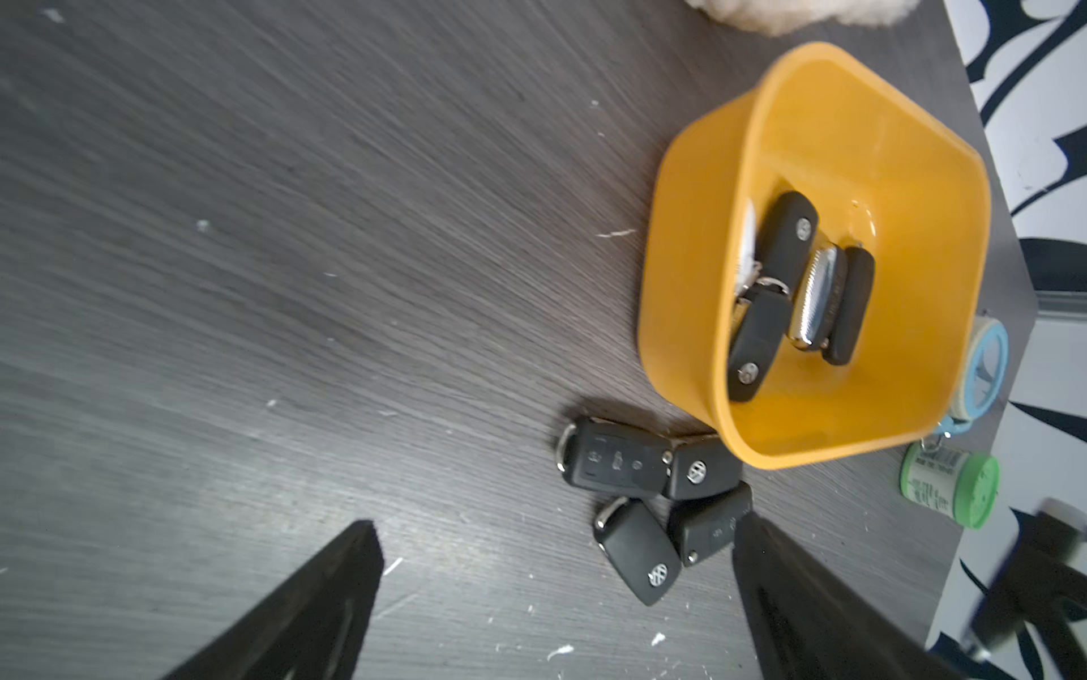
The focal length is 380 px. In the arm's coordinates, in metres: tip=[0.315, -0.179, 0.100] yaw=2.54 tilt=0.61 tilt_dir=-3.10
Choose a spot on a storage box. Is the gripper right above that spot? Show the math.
Storage box: pixel (686, 264)
Going straight down, the gripper lands at: (459, 430)
Error right in the picture ≈ 0.087 m
Error up in the picture ≈ 0.068 m
Picture right, in the arm's axes = (cos(yaw), sin(yaw)) = (cos(2.54), sin(2.54)) = (-0.824, 0.566)
Picture up, in the arm's axes = (-sin(yaw), cos(yaw)) = (-0.566, -0.824)
Move = error right × picture right + error up × picture up = 0.087 × (-0.824, 0.566) + 0.068 × (-0.566, -0.824) = (-0.110, -0.007) m
Target = tip + move = (0.315, -0.179) + (-0.110, -0.007) = (0.205, -0.186) m
Distance to move = √((-0.110)² + (-0.007)²) = 0.110 m
Lined up (within 0.02 m)? 0.110 ≥ 0.02, so no
